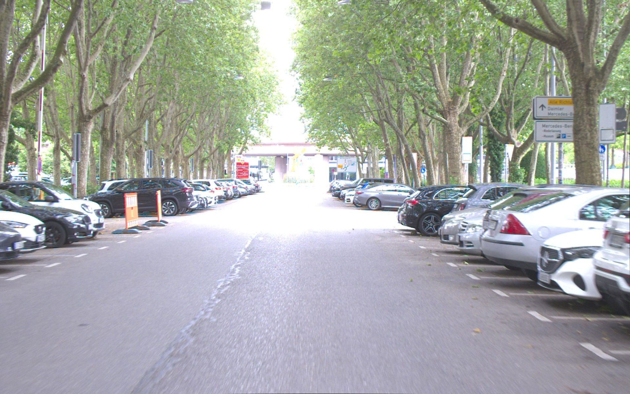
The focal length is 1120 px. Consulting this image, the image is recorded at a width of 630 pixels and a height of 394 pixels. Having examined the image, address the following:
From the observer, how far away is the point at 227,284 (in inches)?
629

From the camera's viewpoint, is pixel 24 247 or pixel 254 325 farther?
pixel 24 247

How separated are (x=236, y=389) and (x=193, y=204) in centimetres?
3997

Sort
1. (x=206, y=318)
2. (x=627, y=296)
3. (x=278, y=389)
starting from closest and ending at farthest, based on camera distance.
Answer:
(x=278, y=389) < (x=627, y=296) < (x=206, y=318)

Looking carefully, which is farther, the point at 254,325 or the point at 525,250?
the point at 525,250

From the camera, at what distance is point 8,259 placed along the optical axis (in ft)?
59.1

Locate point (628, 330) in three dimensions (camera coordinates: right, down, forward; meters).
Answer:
(3.26, 1.41, 11.63)

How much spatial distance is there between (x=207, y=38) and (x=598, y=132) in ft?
94.2

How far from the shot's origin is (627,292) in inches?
432

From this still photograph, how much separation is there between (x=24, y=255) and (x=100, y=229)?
288 inches

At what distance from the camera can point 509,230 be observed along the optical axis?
623 inches

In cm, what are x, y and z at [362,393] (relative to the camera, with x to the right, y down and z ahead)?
(34, 139, 786)

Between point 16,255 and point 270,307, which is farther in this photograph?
point 16,255

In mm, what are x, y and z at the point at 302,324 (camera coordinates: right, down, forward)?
(-112, 1341, 11545)

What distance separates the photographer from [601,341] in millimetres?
10834

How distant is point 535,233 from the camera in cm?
1547

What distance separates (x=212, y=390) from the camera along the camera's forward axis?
7.87 m

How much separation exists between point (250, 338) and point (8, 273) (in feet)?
31.1

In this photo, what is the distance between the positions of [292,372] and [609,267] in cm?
429

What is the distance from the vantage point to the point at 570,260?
521 inches

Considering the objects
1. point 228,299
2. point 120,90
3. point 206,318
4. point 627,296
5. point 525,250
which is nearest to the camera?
point 627,296

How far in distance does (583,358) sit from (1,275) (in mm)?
11411

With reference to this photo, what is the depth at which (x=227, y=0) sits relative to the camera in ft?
175
